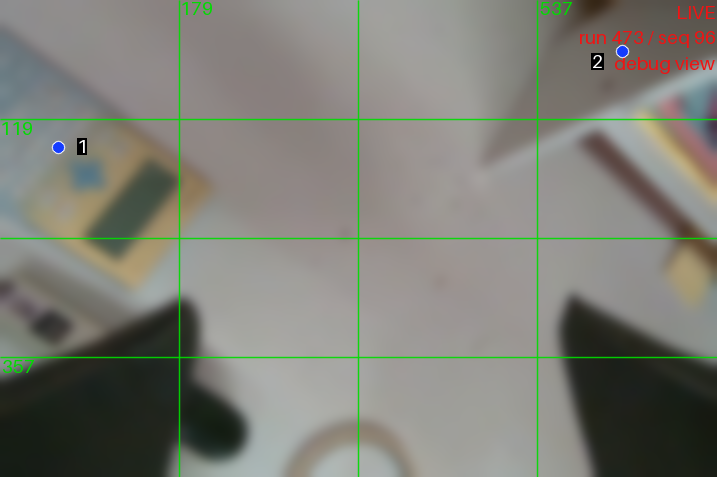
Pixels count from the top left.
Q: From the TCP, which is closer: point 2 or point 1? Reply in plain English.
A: Of point 2 and point 1, the one the claw is nearest to is point 1.
